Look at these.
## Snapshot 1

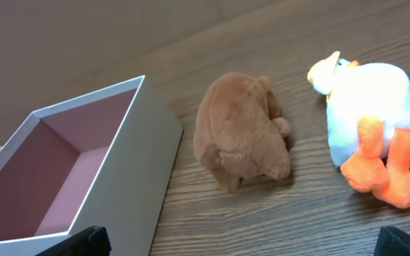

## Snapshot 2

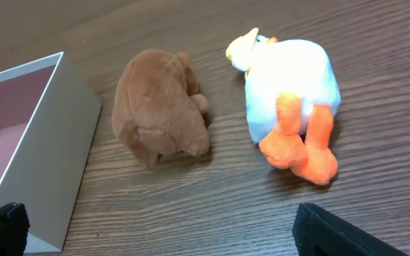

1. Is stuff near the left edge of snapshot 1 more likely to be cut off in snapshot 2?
Yes.
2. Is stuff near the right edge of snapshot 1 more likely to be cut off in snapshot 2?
No.
